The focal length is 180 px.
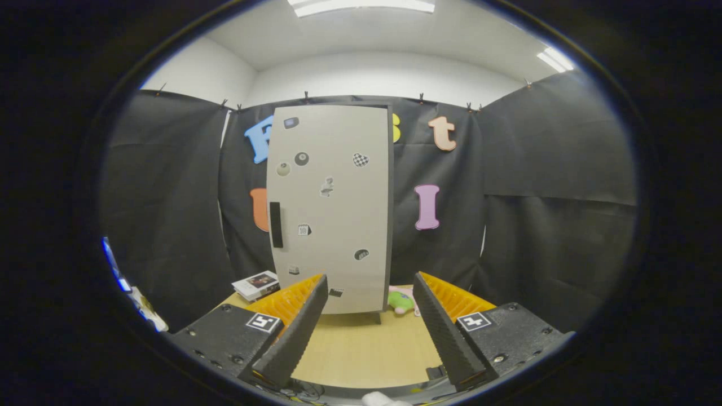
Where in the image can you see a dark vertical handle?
[275, 224]

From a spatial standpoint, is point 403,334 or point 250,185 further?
point 250,185

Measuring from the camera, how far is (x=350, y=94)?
3.659ft

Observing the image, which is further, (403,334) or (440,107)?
(440,107)

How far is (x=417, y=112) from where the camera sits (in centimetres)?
109.6

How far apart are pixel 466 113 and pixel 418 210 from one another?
968mm

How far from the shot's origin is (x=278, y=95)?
113.2 centimetres

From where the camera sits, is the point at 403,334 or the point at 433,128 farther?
the point at 433,128

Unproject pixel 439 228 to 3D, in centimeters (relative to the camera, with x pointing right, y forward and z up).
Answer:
(48.2, 113.0, -17.8)

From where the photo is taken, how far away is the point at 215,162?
937mm

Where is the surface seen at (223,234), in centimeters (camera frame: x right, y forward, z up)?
(-107.1, 103.0, -25.0)

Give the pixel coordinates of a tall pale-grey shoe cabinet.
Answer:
(333, 209)

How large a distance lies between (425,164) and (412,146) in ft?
0.512

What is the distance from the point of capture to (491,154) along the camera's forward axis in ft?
3.343

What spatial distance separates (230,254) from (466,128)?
2.104 metres

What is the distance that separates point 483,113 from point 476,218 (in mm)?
942

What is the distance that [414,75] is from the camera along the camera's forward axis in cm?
110.2

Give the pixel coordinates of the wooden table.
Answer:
(361, 349)

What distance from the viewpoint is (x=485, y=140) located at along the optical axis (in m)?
1.051

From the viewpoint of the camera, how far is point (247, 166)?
1052 mm
